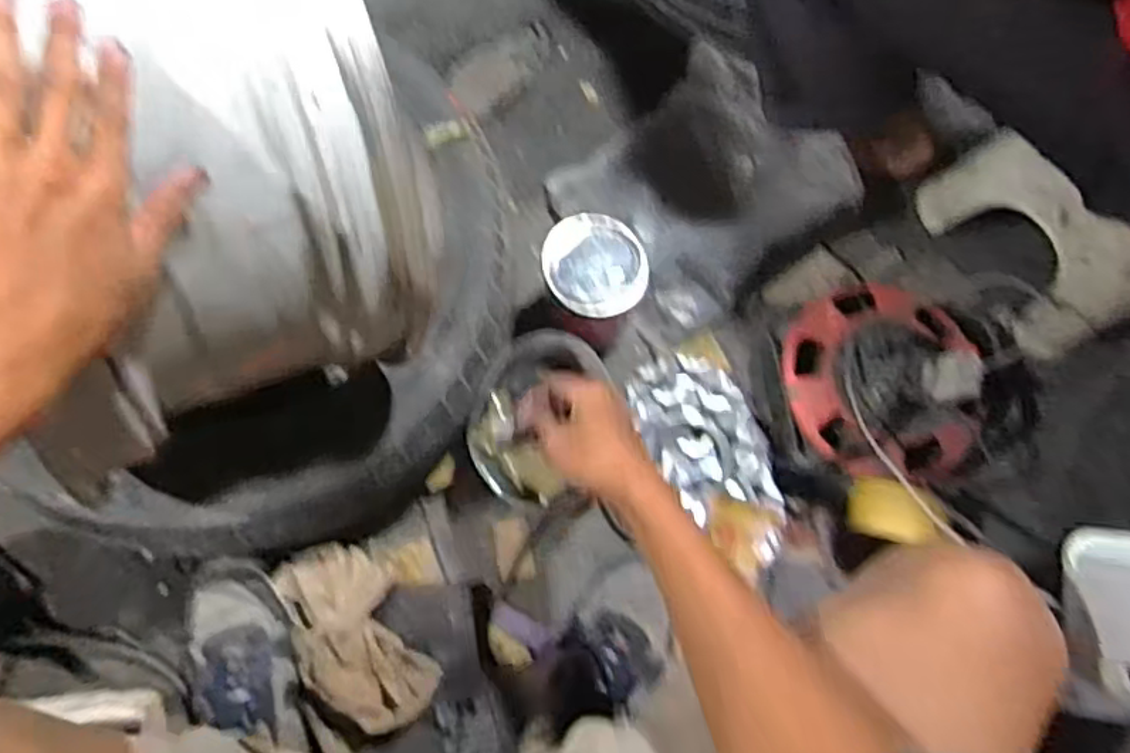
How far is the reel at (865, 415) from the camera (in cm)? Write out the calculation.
Endpoints: (777, 369), (986, 369)
True size ≈ 20.7 cm
Apparent size = 986 - 777 = 209 px
Focal length ≈ 790 px
Distance from the camera = focal length * true size / apparent size = 790 * 20.7 / 209 = 78.2 cm
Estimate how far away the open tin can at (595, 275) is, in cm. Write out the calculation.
Endpoints: (600, 213), (601, 355)
True size ≈ 15.0 cm
Apparent size = sqrt((601 - 600)^2 + (355 - 213)^2) = 142 px
Distance from the camera = focal length * true size / apparent size = 790 * 15.0 / 142 = 83.5 cm
